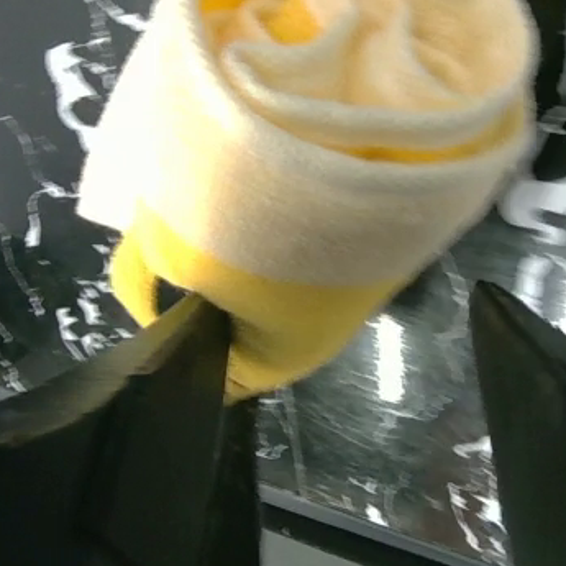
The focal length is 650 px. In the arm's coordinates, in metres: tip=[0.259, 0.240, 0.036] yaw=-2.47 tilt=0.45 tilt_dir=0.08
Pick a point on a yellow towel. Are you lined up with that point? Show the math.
Yellow towel: at (317, 112)
Going straight down, the gripper lands at: (351, 297)
Gap right in the picture ≈ 0.003 m
Gap up in the picture ≈ 0.057 m
Picture right, in the arm's axes = (cos(yaw), sin(yaw)) = (cos(-2.47), sin(-2.47)) = (-0.783, -0.622)
Picture up, in the arm's axes = (-sin(yaw), cos(yaw)) = (0.622, -0.783)
Move = gap right · picture right + gap up · picture up = 0.003 · (-0.783, -0.622) + 0.057 · (0.622, -0.783) = (0.033, -0.046) m
Target = tip + move = (0.259, 0.240) + (0.033, -0.046) = (0.292, 0.194) m
Length of the move = √(0.033² + (-0.046)²) = 0.057 m
Lined up (within 0.02 m)? 0.057 ≥ 0.02, so no
